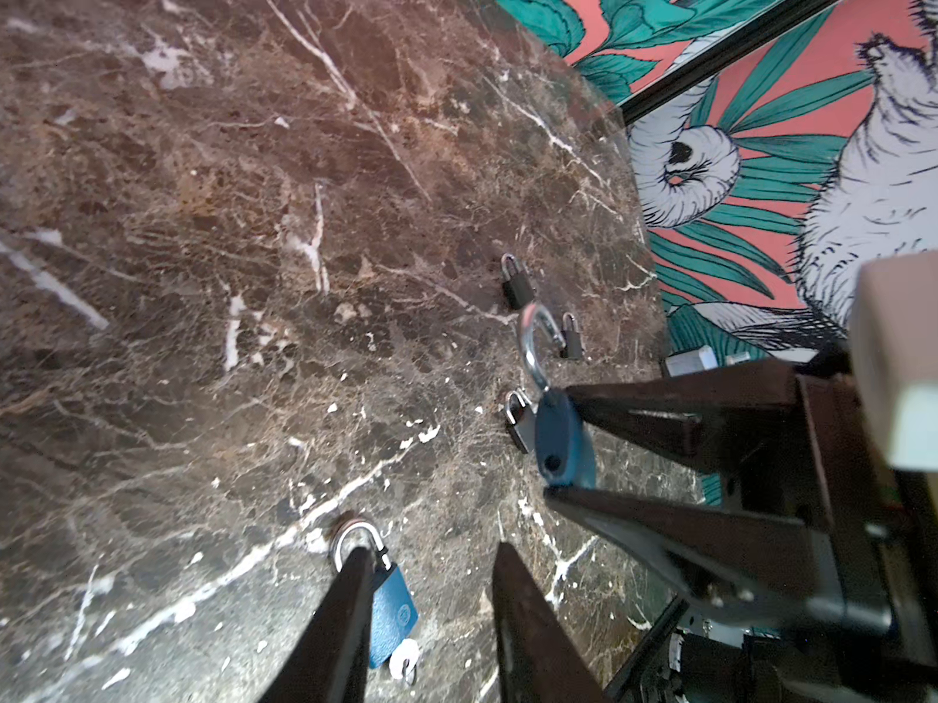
Suppose a hand presses on the camera-view left side of the small grey padlock seen at (574, 345) and shoves it sideways; will the small grey padlock seen at (574, 345) go toward the gripper or away from the gripper? Answer: away from the gripper
Sideways bump of the small black padlock seen at (519, 408) with the gripper: trailing edge is right or left, camera view? Answer: left
Turn this photo upside down. Is the small black padlock seen at (519, 408) then to the left or right of the gripper? Answer: left
